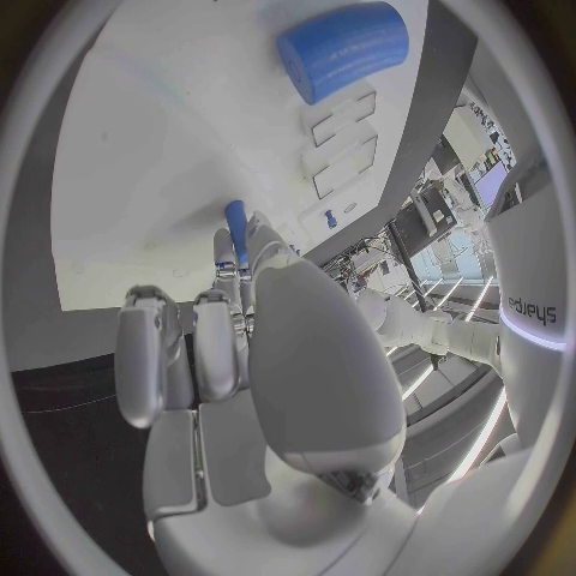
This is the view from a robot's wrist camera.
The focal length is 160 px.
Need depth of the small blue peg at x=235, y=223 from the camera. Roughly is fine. Depth: 12 centimeters.
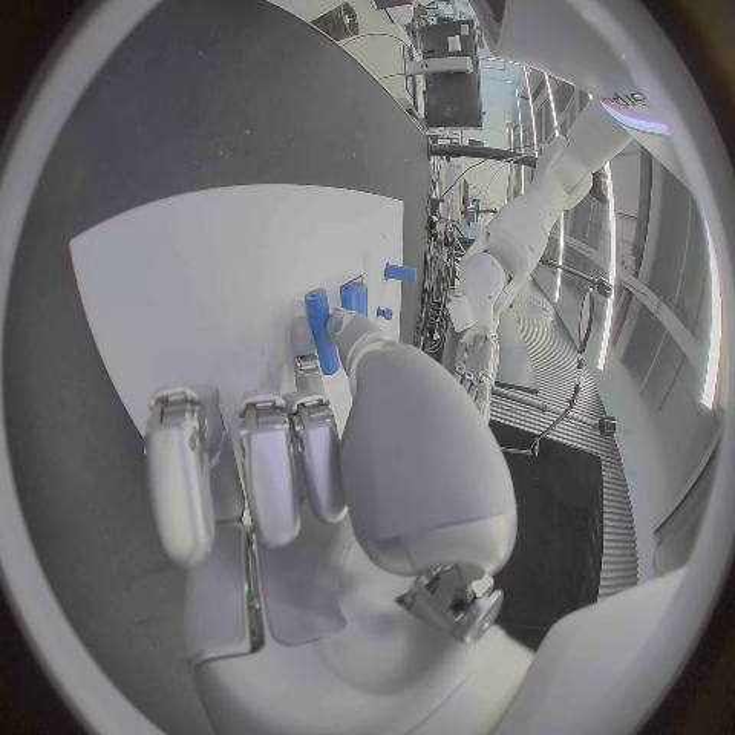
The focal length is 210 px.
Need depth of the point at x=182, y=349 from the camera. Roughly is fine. Depth: 8 centimeters.
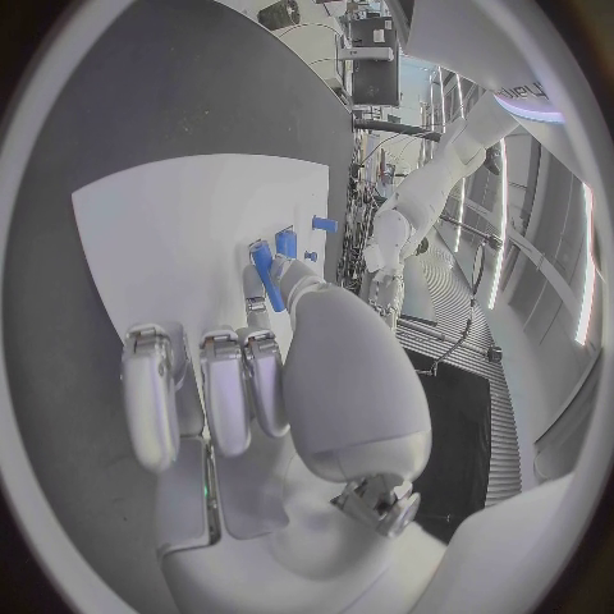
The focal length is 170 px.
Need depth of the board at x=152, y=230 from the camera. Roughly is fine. Depth: 8 centimeters.
